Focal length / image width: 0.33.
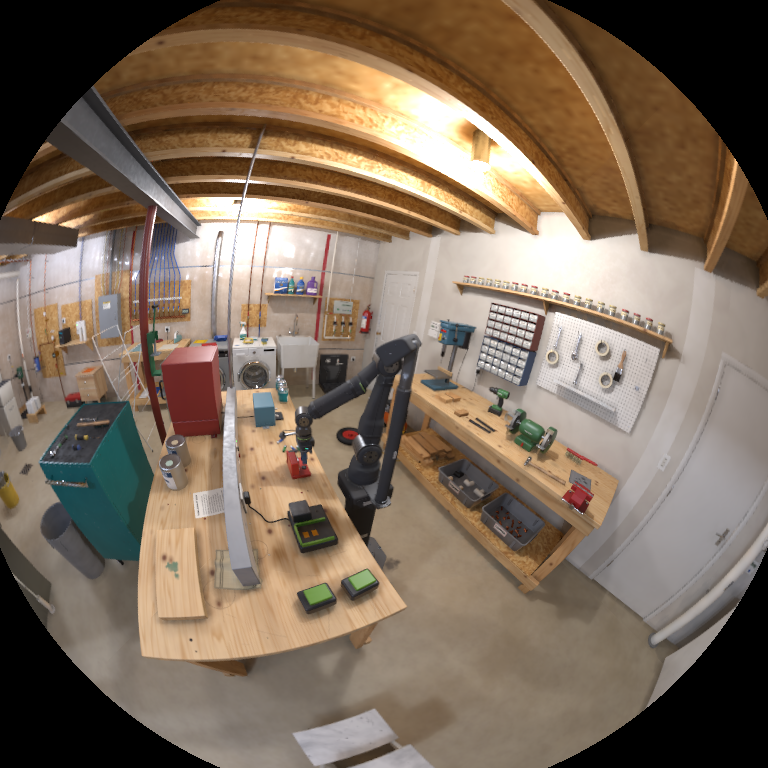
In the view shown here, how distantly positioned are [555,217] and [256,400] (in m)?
2.65

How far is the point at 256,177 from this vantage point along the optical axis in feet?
4.18

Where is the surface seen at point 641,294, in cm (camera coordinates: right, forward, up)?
(175.9, 98.7, 61.2)

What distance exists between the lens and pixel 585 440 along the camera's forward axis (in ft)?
4.79

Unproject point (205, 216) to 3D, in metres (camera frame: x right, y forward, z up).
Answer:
(-2.238, 2.091, 2.100)

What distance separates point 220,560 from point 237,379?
9.475 ft

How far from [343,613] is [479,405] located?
77.21 inches

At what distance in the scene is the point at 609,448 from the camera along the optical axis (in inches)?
50.34

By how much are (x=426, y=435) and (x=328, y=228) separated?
3004mm

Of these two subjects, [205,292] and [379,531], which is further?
[205,292]

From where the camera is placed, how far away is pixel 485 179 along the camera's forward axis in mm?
1194

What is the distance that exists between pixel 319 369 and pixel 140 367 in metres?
3.03

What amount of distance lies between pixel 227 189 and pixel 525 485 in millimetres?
3373

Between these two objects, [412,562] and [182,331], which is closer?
[412,562]

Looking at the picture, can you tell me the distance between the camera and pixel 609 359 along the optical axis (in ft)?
4.16

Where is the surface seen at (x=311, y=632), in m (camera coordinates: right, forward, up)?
(-0.198, 0.427, -0.680)

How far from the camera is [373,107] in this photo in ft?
2.31

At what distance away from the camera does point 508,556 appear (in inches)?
53.39

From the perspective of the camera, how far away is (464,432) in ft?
5.74

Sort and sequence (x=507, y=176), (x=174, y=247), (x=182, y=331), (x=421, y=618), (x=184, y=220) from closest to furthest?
(x=421, y=618) < (x=507, y=176) < (x=184, y=220) < (x=174, y=247) < (x=182, y=331)

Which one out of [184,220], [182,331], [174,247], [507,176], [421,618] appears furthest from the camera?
[182,331]

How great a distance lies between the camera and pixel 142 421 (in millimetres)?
2178
